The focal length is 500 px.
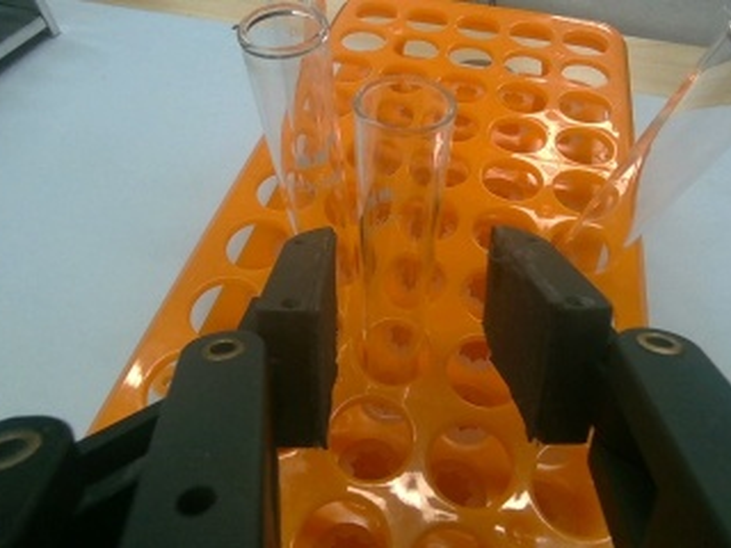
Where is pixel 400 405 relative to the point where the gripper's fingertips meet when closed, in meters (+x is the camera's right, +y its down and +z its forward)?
(-0.003, 0.024, 0.002)

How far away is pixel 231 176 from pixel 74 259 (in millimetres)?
73

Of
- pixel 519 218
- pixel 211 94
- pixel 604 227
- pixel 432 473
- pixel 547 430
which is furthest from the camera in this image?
pixel 211 94

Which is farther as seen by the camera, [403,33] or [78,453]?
[403,33]

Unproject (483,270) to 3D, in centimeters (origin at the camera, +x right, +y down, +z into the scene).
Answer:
(3.3, -0.1, 13.7)

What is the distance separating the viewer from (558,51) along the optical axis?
200 mm

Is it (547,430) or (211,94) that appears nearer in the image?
(547,430)

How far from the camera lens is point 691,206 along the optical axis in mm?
218

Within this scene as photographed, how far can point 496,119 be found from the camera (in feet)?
0.571

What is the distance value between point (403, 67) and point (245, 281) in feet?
0.371

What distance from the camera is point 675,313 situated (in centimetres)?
18.6

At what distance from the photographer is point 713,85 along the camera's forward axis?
0.087 metres

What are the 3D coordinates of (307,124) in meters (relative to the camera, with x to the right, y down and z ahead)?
(-0.011, -0.029, 0.097)

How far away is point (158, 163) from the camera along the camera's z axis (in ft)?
0.765

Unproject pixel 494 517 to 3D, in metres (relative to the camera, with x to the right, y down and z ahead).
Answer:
(0.026, 0.050, 0.101)

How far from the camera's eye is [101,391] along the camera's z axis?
0.552ft

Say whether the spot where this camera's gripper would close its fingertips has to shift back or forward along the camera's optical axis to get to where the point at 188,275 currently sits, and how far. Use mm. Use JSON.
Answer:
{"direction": "forward", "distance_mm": 24}

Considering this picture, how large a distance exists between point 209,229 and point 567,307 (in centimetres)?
10.7

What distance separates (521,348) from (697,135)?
5.7cm

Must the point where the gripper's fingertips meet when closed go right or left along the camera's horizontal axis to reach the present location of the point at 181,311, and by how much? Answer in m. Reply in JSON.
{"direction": "left", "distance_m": 0.059}

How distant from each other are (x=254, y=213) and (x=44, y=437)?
98mm

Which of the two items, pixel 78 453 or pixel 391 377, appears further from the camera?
pixel 391 377

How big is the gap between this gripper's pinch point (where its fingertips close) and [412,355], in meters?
0.014

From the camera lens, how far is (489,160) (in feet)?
0.529

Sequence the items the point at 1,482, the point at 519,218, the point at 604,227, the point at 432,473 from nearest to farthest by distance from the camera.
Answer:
the point at 1,482 < the point at 432,473 < the point at 604,227 < the point at 519,218

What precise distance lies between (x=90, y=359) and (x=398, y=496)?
12.7 centimetres

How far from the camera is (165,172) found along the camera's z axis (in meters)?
0.230
